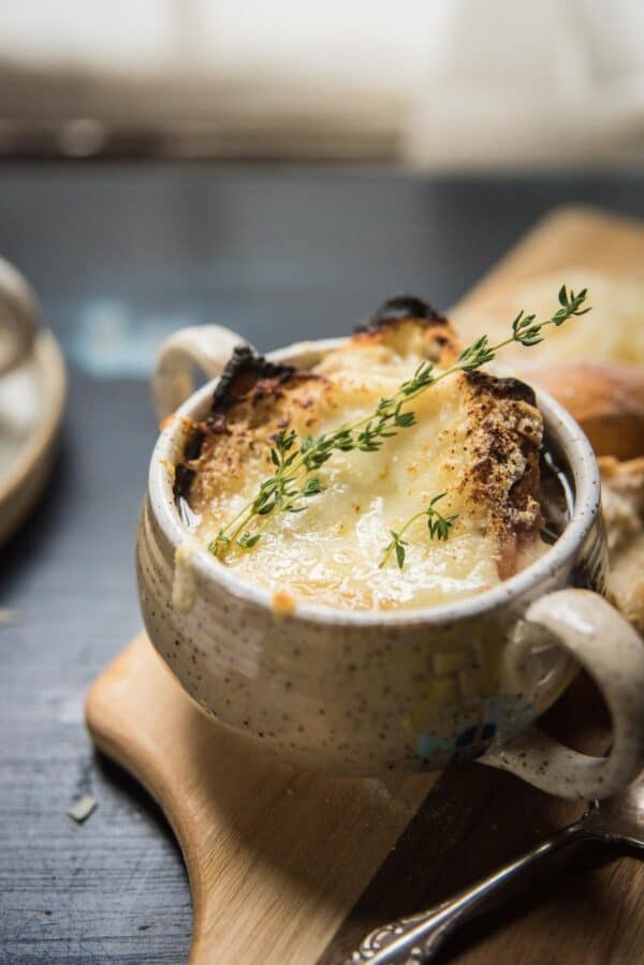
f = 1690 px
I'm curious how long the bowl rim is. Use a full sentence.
Measured along its longest side, the bowl rim is about 4.6 inches.
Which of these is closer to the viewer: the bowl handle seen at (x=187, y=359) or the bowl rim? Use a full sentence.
Of the bowl handle seen at (x=187, y=359) and the bowl rim, the camera is closer to the bowl rim.
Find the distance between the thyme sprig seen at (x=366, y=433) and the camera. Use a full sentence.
The z-distance from the camera to the thyme sprig seen at (x=366, y=433) is 18.1 inches.
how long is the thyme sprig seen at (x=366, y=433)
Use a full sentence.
The longest measurement of the thyme sprig seen at (x=366, y=433) is around 4.9 inches.
